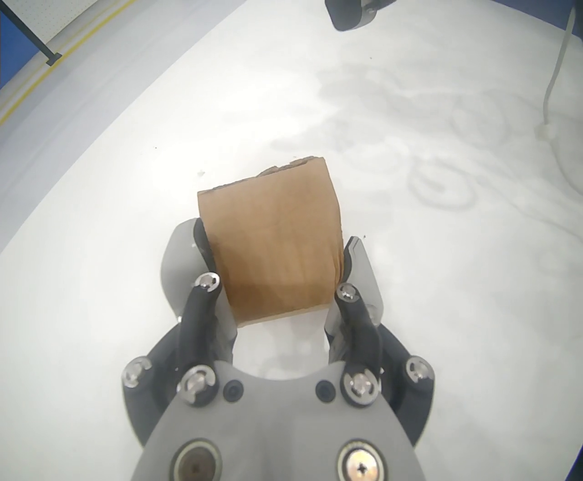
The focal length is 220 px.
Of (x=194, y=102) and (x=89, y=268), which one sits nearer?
(x=89, y=268)

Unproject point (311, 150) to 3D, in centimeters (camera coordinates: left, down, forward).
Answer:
(-3.1, -9.7, 23.6)

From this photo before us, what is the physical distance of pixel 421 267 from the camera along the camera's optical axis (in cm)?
18.2

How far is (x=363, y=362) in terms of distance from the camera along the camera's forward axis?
6.8 cm

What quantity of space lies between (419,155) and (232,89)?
24.7cm

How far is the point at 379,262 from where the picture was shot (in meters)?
0.189

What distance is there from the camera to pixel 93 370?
20.2cm

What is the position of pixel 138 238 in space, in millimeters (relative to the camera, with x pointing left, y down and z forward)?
(162, -2, 240)

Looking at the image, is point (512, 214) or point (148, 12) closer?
point (512, 214)

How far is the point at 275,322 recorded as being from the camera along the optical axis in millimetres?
188

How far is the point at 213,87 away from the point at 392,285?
33.2 cm

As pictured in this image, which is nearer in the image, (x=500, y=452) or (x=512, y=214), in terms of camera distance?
(x=500, y=452)

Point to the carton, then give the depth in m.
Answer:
(274,241), 0.113 m

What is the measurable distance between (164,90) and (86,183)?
6.70 inches

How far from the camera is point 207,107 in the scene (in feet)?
0.932

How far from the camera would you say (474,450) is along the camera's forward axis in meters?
0.138

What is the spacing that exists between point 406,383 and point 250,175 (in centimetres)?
22.1

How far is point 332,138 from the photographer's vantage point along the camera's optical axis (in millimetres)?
237
